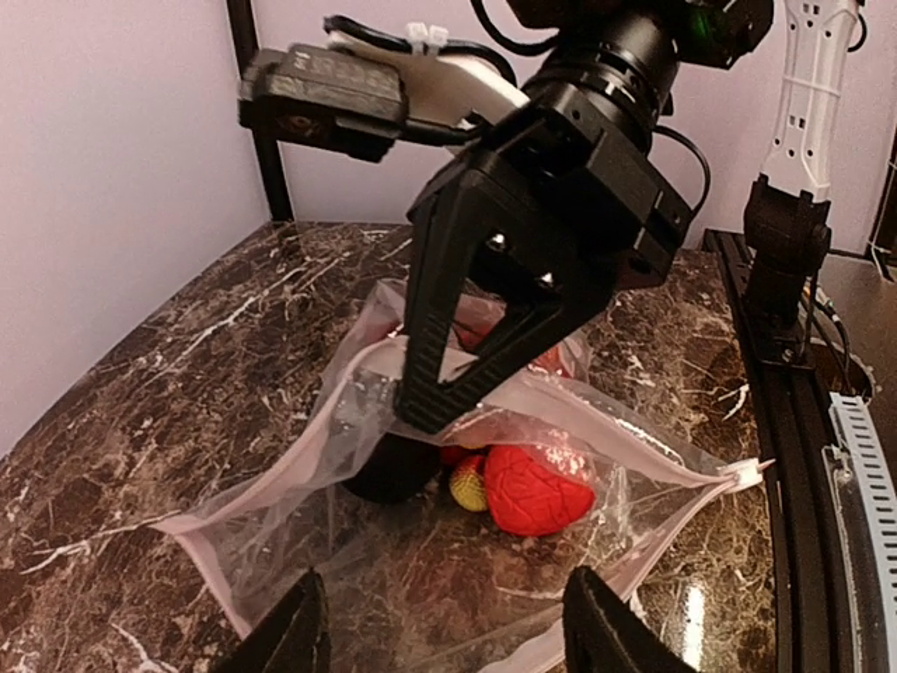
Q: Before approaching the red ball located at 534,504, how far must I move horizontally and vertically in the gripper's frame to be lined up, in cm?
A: right: 5.2 centimeters, then down: 10.3 centimeters
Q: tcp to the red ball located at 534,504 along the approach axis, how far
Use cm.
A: 13.6 centimeters
